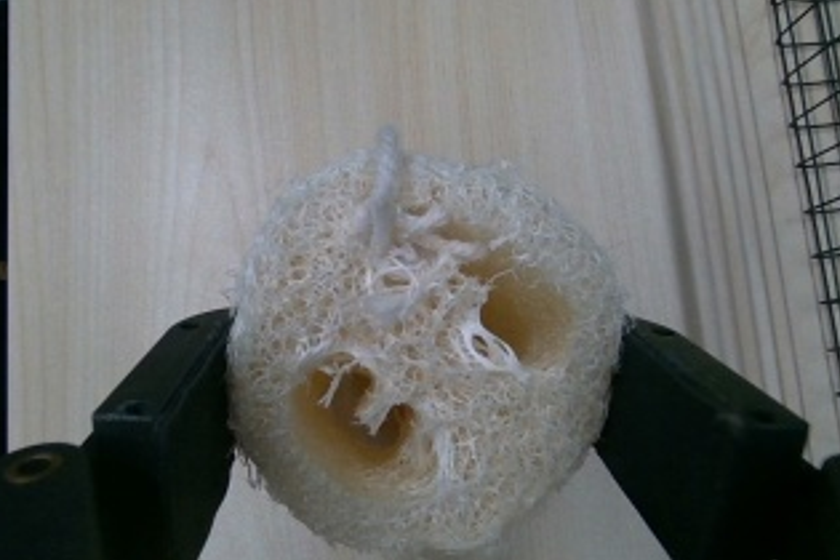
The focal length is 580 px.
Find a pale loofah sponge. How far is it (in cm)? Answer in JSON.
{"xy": [428, 302], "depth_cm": 7.0}
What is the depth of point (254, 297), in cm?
6.9
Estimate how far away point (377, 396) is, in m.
0.07
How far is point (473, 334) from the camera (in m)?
0.07
